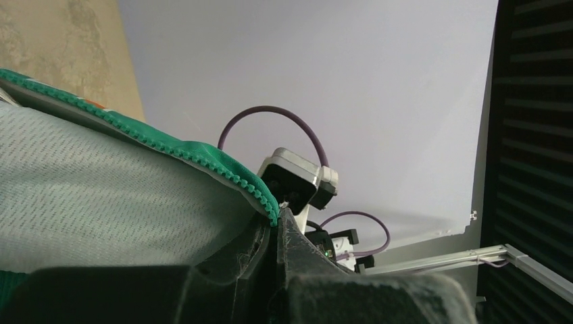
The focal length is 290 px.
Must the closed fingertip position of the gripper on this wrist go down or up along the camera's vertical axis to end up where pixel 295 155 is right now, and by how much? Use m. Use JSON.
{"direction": "up", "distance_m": 0.032}

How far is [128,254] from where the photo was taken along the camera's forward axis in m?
0.129

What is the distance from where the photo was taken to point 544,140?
6.370ft

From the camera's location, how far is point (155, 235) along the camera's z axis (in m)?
0.133

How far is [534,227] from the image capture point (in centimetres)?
212.4

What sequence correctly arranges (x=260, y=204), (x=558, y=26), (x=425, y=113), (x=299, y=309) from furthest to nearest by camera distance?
(x=558, y=26) > (x=425, y=113) > (x=260, y=204) > (x=299, y=309)

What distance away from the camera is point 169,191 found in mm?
134

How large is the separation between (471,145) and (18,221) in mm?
1019

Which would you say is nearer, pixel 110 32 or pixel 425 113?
pixel 110 32

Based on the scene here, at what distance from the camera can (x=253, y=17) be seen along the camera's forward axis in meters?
0.658

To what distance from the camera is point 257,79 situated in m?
0.699

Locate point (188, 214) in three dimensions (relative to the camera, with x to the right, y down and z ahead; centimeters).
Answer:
(-4.9, 2.4, 13.7)

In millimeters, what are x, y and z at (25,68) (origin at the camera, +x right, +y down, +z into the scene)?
(-318, -115, 344)

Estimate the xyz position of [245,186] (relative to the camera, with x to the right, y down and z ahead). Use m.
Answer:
(-0.018, 0.009, 0.117)

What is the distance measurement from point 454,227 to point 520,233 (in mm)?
1794

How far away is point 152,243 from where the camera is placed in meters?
0.132

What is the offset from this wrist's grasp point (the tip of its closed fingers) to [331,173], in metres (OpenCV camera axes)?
(0.041, -0.017, 0.094)

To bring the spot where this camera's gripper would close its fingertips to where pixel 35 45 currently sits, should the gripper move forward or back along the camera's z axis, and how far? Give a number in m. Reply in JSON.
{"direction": "forward", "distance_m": 0.217}

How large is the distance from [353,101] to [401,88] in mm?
139

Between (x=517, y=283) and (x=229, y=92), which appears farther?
(x=517, y=283)

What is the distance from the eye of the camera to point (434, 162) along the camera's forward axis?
2.892ft

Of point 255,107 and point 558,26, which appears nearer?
point 255,107

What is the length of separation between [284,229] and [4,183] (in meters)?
0.110

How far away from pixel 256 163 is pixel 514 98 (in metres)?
2.240

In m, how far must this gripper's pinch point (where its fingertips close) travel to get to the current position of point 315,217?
0.748

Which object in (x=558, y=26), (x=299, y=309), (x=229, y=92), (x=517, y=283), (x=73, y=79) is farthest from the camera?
(x=517, y=283)

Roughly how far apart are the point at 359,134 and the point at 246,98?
324mm
